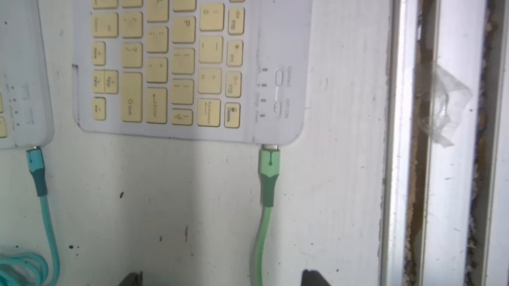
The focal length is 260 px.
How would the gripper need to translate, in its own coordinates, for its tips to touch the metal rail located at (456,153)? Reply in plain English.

12.2 cm to the right, 2.2 cm up and 5.5 cm forward to reach the metal rail located at (456,153).

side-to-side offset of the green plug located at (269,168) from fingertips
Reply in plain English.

2.6 cm to the right to line up with the green plug located at (269,168).

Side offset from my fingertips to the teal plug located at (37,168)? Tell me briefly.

Looks like 13.5 cm to the left.

